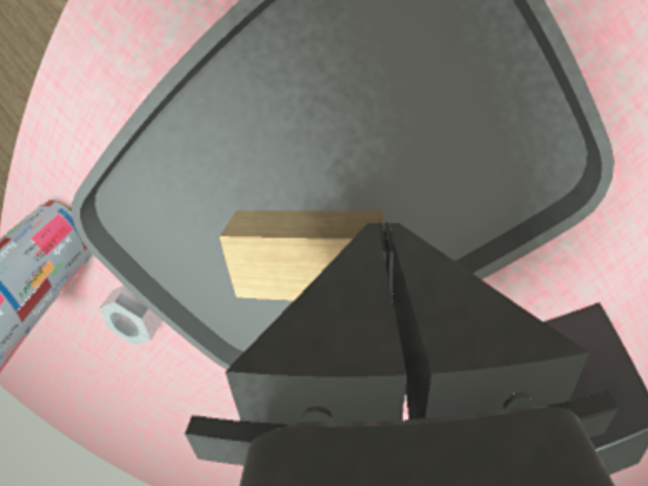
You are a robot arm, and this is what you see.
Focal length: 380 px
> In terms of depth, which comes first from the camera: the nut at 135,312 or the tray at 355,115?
the tray
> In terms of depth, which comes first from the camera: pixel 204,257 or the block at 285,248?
the block at 285,248
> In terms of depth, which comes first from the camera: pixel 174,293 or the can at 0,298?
the can at 0,298
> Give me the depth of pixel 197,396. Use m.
0.325 m
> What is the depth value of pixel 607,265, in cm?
19.0 cm
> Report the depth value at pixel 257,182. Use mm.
186 mm
